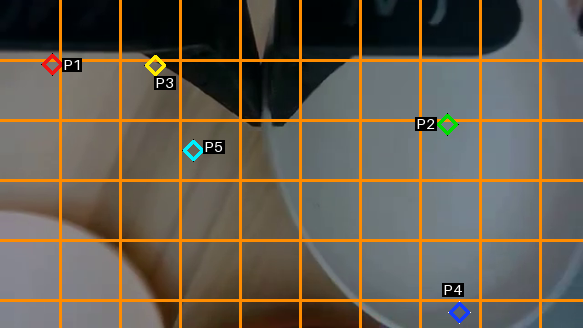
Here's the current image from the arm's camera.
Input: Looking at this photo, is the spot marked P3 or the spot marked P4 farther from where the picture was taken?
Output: the spot marked P3
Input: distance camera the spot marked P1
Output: approx. 6.9 in
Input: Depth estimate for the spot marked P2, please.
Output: approx. 5.3 in
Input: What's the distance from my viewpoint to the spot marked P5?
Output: approx. 7.4 in
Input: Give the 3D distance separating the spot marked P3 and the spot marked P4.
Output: approx. 8.1 in
